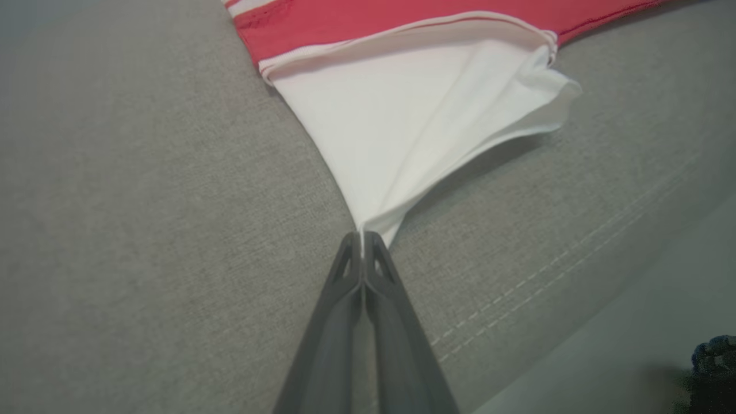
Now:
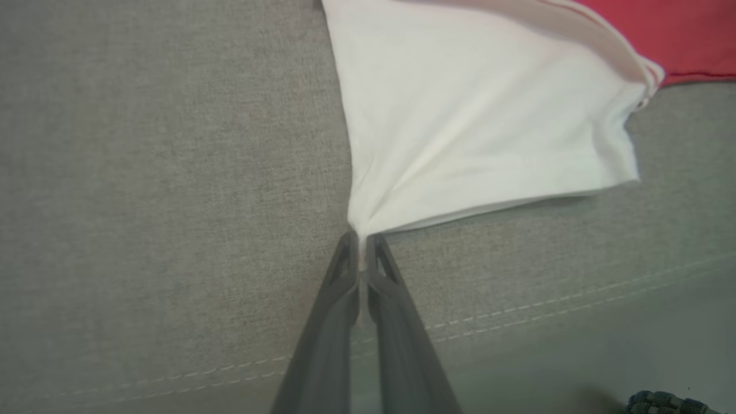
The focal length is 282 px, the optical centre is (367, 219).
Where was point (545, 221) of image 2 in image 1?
[500, 197]
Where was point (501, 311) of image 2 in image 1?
[501, 295]
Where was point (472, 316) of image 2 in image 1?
[475, 311]
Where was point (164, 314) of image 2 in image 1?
out of view
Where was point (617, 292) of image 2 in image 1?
[600, 238]
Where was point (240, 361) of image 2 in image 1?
out of view
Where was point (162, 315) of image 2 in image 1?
out of view
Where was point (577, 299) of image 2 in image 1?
[566, 257]
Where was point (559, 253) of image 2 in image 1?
[527, 221]
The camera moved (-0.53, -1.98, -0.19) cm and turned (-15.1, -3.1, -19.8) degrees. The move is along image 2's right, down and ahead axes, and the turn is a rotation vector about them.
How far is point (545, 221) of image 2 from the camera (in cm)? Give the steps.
In image 1: (500, 197)
Lens distortion: small
Corrected for the turn = (500, 197) rotated by (15.1, 3.1, 19.8) degrees = (537, 172)
Disparity in y = 172 − 221 = -49 px
Pixels from centre = 172 − 219 = -47 px
Depth = (focal length × move down − pixels from centre × move ahead) ÷ disparity = (282 × (-1.98) − (-47) × (-0.19)) ÷ (-49) = (-558.36 − 8.93) ÷ (-49) = -567.29 ÷ (-49) = 11.6 cm
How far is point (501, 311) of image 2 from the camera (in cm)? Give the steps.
In image 1: (501, 295)
Lens distortion: small
Corrected for the turn = (501, 295) rotated by (15.1, 3.1, 19.8) degrees = (491, 263)
Disparity in y = 263 − 311 = -48 px
Pixels from centre = 263 − 219 = 44 px
Depth = (focal length × move down − pixels from centre × move ahead) ÷ disparity = (282 × (-1.98) − 44 × (-0.19)) ÷ (-48) = (-558.36 − (-8.36)) ÷ (-48) = -550 ÷ (-48) = 11.5 cm
